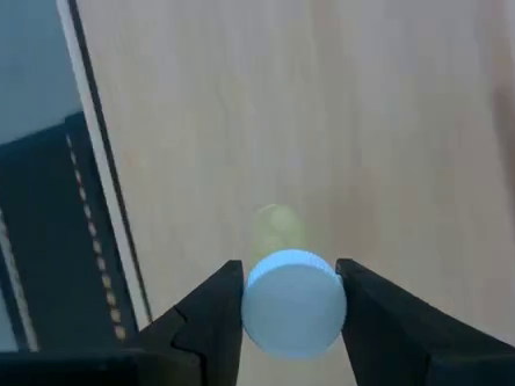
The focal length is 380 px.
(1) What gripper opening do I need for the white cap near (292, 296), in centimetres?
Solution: I'd put it at 2.4 centimetres.
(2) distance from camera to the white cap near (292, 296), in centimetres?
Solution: It's 8.8 centimetres away.
